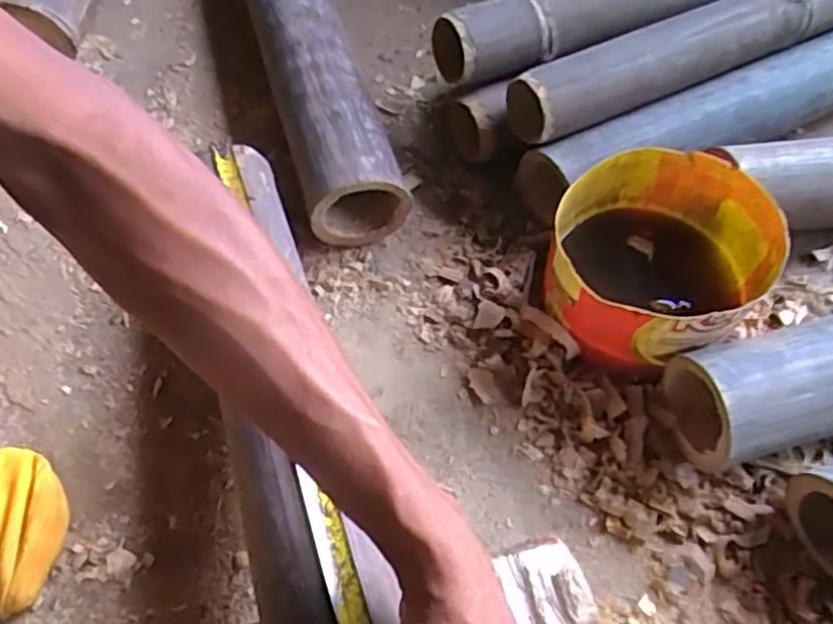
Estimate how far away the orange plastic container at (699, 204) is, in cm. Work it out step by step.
Edge pixels: (546, 255), (789, 255)
True size: about 18.4 cm
Apparent size = 789 - 546 = 243 px
Focal length: about 660 px
Depth = focal length * true size / apparent size = 660 * 18.4 / 243 = 50.0 cm
